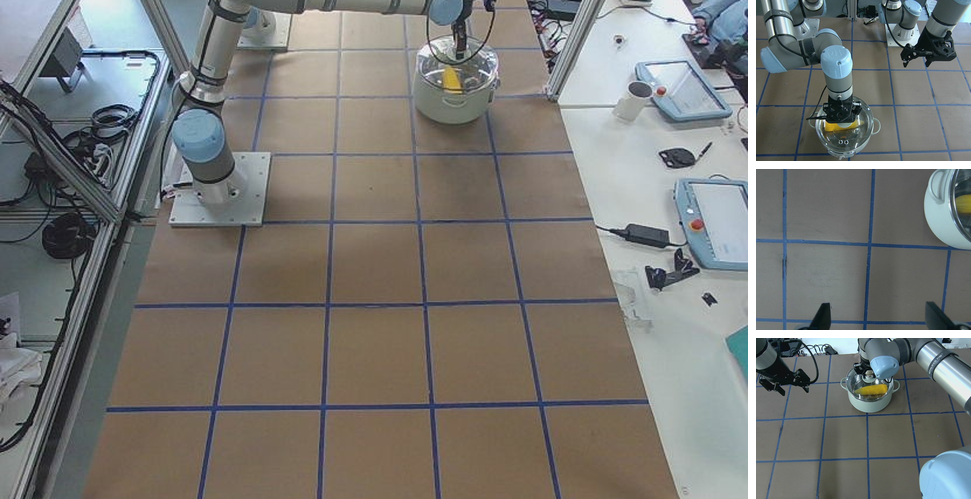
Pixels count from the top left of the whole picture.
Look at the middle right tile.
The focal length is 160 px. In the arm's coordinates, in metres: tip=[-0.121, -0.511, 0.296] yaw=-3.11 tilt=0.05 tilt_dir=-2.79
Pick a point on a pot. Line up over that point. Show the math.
Pot: at (940, 219)
Going straight down, the gripper lands at: (864, 260)
Offset right in the image ~ 0.173 m
Offset up in the image ~ 0.108 m
Image right, in the arm's axes = (cos(yaw), sin(yaw)) = (cos(-3.11), sin(-3.11)) = (-1.000, -0.032)
Image up, in the arm's axes = (-sin(yaw), cos(yaw)) = (0.032, -1.000)
Move = offset right * image right + offset up * image up = 0.173 * (-1.000, -0.032) + 0.108 * (0.032, -1.000) = (-0.170, -0.114) m
Target = tip + move = (-0.121, -0.511) + (-0.170, -0.114) = (-0.291, -0.625) m
Distance to move = sqrt((-0.170)**2 + (-0.114)**2) = 0.205 m
Lined up to begin with (within 0.02 m)? 0.205 >= 0.02, so no
